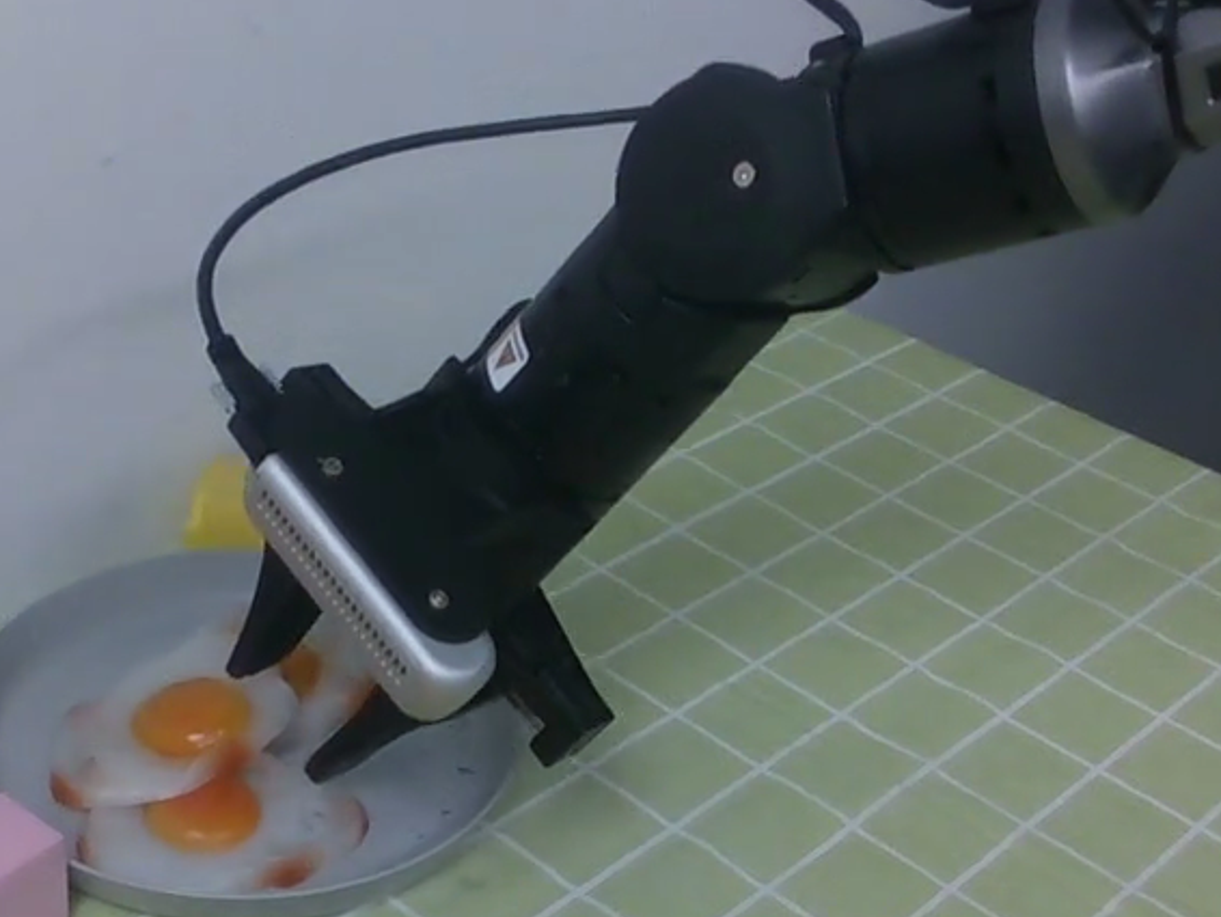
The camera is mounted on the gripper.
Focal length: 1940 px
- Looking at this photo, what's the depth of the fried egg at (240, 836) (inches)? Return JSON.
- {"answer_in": 25.0}
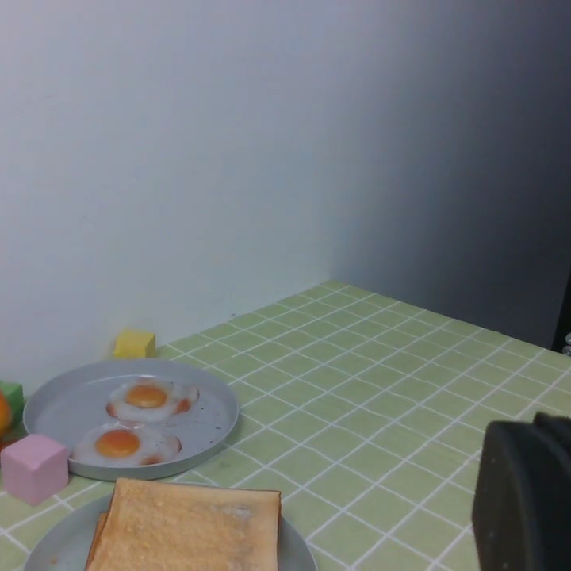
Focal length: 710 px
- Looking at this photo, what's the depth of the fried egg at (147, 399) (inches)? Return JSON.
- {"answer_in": 27.8}
